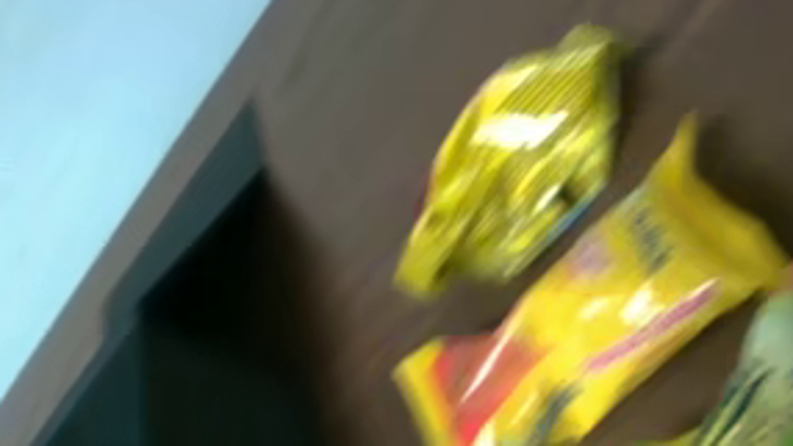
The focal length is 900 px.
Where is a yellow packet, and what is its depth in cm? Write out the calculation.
Pixel: (514, 389)
Edges: (429, 442), (728, 204)
Size in pixels = √((728 - 429)² + (442 - 204)²) = 382 px
Physical size ≈ 11.2 cm
Depth = focal length × physical size / size in pixels = 900 × 11.2 / 382 = 26.4 cm
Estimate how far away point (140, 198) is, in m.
0.673
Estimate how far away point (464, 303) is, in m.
0.327
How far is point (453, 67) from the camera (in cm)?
38.7
